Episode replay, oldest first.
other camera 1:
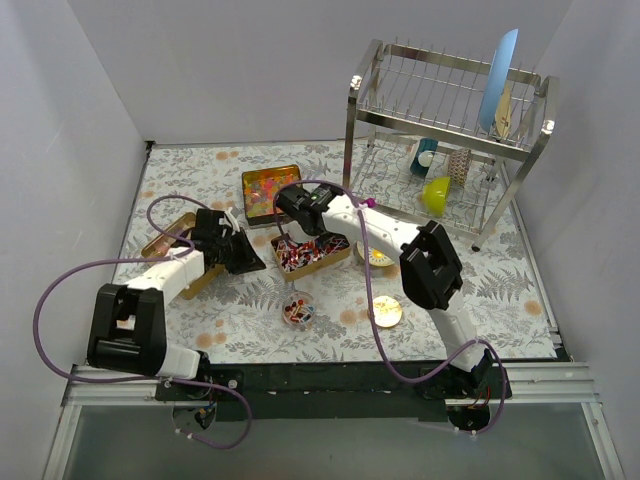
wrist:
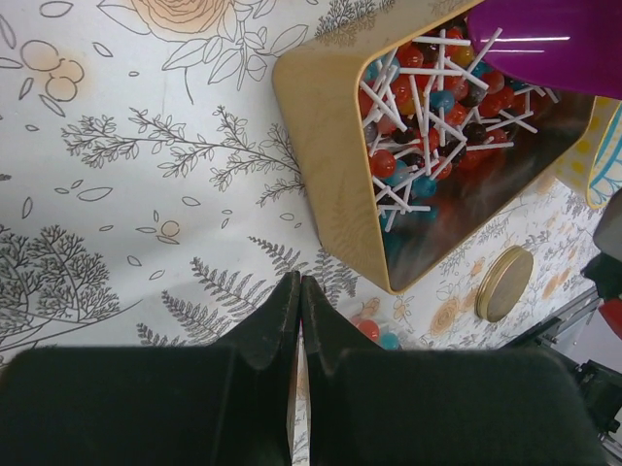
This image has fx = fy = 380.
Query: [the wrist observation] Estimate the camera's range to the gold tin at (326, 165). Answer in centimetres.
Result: The gold tin at (326, 165) lies at roughly 15.7 cm from the camera.
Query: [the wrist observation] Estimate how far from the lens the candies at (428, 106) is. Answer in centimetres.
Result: The distance from the camera to the candies at (428, 106) comes out to 18.1 cm.
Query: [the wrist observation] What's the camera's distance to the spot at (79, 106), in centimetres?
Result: The spot at (79, 106) appears at a camera distance of 12.3 cm.
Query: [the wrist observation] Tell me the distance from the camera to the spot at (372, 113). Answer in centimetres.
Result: From the lens, the spot at (372, 113) is about 16.4 cm away.
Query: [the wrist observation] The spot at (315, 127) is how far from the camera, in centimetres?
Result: The distance between the lens and the spot at (315, 127) is 14.9 cm.
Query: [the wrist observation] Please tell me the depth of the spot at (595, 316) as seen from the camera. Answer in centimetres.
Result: The image puts the spot at (595, 316) at a depth of 73.3 cm.
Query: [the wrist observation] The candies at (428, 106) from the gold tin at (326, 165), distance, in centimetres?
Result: The actual distance between the candies at (428, 106) and the gold tin at (326, 165) is close to 6.5 cm.
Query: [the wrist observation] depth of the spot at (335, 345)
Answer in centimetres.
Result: The camera depth at the spot at (335, 345) is 7.9 cm.
